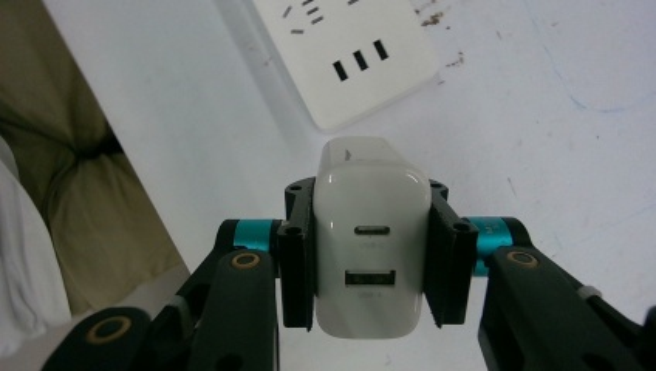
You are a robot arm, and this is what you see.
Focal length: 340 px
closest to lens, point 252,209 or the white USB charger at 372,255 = white USB charger at 372,255
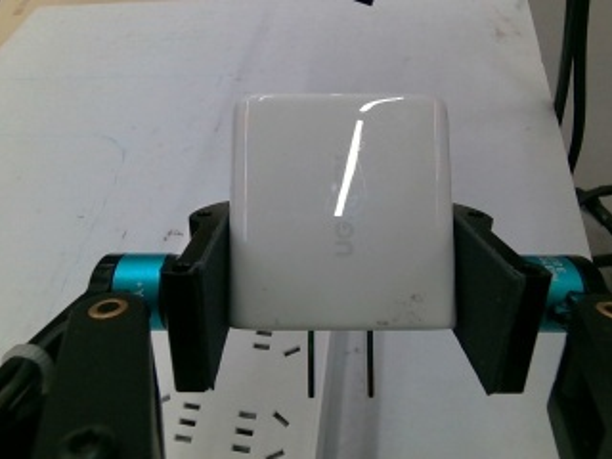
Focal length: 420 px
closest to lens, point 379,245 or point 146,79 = point 379,245
